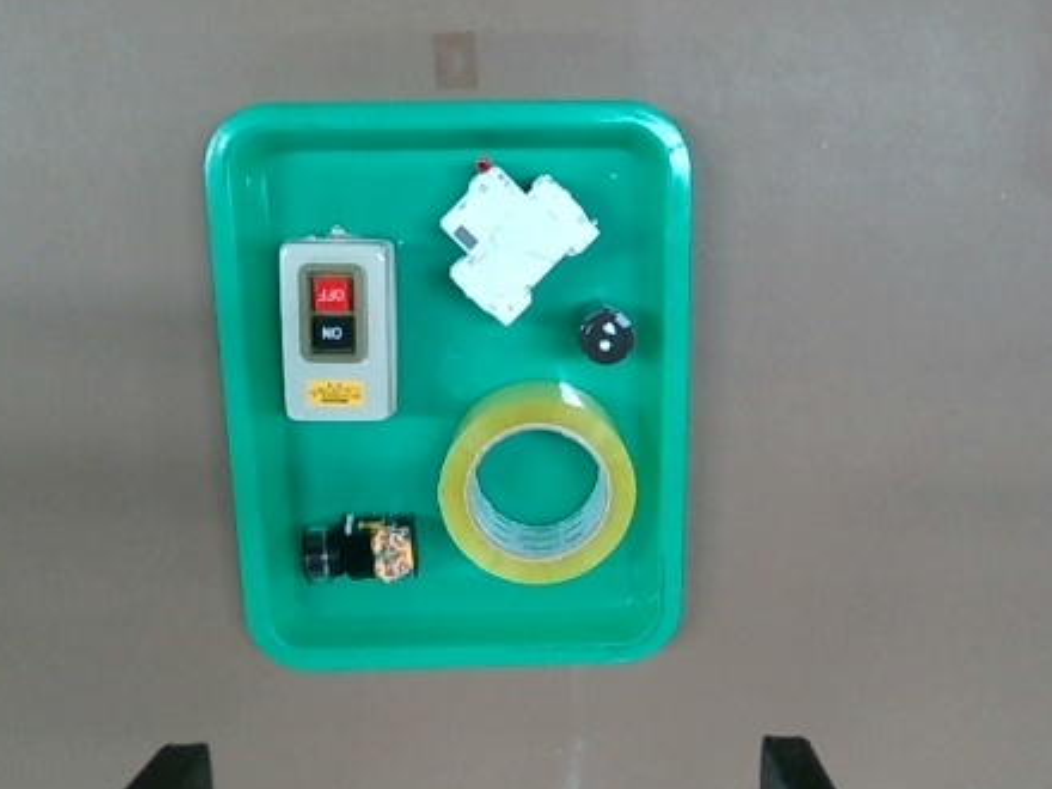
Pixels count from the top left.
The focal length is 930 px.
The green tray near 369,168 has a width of 26 centimetres.
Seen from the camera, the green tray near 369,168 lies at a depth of 52 centimetres.
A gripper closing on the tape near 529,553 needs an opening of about 11 centimetres.
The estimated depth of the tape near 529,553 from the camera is 54 centimetres.
